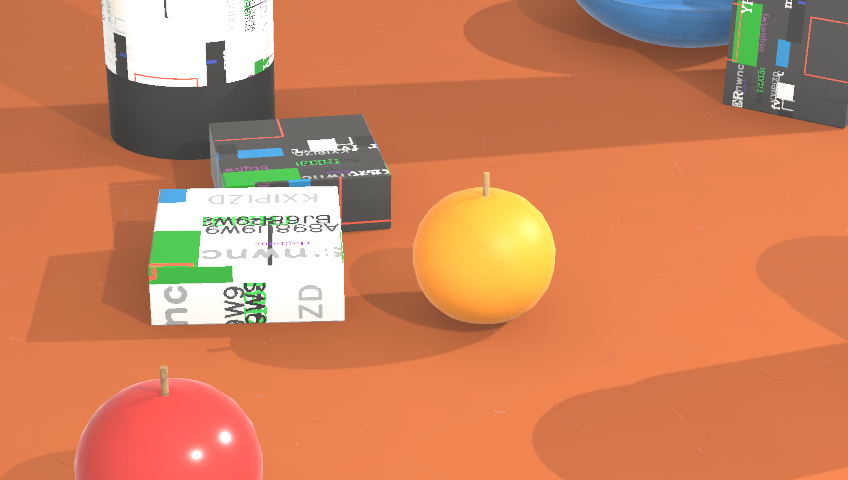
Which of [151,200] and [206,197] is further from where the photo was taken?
[151,200]

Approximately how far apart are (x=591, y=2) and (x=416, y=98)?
0.456 feet

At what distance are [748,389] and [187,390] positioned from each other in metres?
0.24

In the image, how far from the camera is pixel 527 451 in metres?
0.63

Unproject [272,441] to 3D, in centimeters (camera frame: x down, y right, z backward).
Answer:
(7.5, -5.7, -63.7)

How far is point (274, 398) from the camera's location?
66.5 cm

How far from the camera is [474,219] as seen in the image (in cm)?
69.5

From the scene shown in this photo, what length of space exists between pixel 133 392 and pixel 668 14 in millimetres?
532

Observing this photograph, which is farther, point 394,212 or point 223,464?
point 394,212

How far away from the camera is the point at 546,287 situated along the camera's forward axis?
28.07 inches

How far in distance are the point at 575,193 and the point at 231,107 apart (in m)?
0.18

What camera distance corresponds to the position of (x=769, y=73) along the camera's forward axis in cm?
94.0

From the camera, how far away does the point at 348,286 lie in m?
0.75

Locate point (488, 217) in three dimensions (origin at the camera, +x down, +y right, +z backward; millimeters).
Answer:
(-9, 26, -695)

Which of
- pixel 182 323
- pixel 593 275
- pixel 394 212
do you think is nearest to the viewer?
pixel 182 323

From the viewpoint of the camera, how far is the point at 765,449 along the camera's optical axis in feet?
2.09

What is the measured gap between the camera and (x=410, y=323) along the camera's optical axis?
0.72 m
